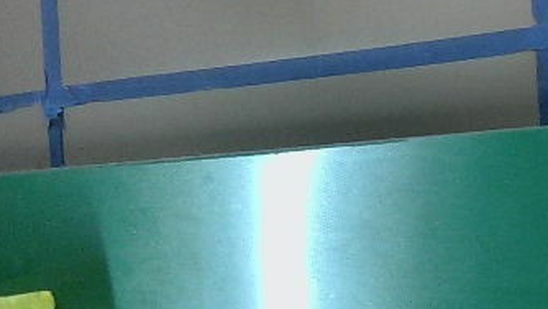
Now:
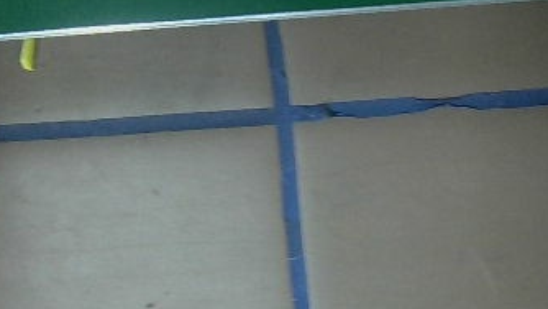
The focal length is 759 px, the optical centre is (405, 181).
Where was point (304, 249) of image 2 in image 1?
out of view
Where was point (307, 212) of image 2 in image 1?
out of view
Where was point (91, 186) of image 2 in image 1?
out of view
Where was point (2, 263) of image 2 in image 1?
out of view
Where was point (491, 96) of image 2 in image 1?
out of view
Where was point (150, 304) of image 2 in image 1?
out of view
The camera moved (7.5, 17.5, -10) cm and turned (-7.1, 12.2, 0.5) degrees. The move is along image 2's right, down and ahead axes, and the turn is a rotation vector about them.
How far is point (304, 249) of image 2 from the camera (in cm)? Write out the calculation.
Match in image 1: out of view, so can't triangulate
Depth ≈ 45.3 cm
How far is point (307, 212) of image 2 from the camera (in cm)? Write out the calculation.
Match in image 1: out of view, so can't triangulate
Depth ≈ 44.9 cm
